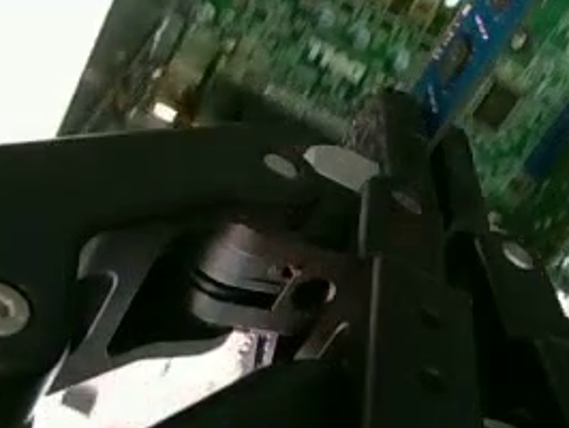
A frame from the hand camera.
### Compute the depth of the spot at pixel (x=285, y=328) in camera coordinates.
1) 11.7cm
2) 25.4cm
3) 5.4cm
1) 11.7cm

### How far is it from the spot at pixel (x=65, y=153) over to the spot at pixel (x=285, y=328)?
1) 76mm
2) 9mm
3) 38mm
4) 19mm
3) 38mm

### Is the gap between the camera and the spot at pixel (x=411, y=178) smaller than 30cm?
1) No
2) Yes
2) Yes

